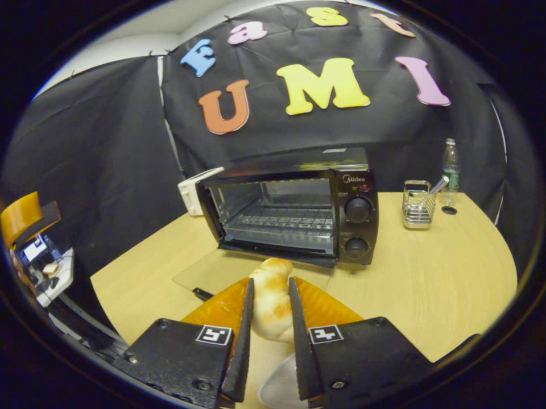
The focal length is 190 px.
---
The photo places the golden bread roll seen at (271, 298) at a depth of 11.3 cm.
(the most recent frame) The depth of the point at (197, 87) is 75.6 cm.
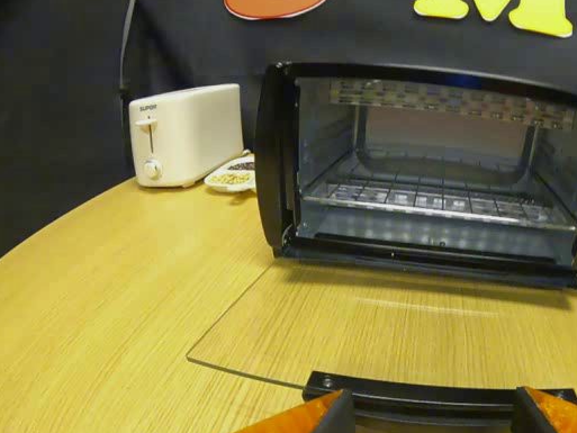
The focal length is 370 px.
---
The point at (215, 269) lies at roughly 32.8 cm from the camera.
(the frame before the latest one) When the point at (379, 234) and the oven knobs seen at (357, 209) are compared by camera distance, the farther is the point at (379, 234).
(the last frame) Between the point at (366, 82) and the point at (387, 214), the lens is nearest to the point at (366, 82).
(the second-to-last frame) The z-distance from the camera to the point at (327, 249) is 30.0 cm.
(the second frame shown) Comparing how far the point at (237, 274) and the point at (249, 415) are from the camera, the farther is the point at (237, 274).
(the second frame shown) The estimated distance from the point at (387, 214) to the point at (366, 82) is 13.2 cm.
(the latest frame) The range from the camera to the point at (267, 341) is 23.6 cm.
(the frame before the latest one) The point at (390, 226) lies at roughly 37.8 cm from the camera.
